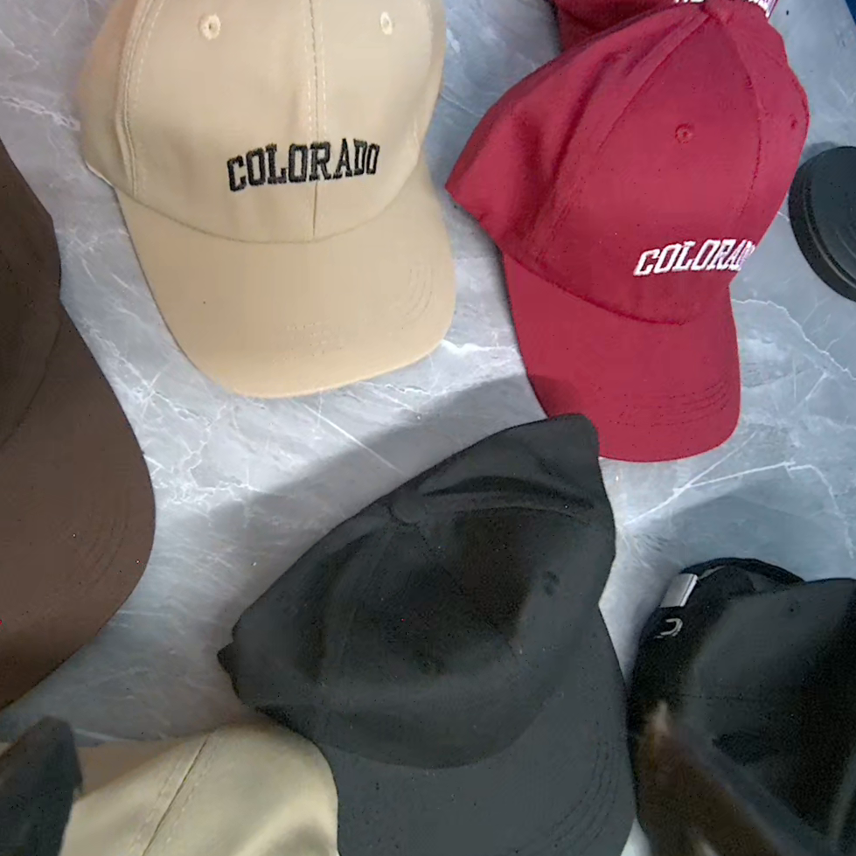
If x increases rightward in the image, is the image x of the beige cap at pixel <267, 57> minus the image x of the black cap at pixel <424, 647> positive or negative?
negative
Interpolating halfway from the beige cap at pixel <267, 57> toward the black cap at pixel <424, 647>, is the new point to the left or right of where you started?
right
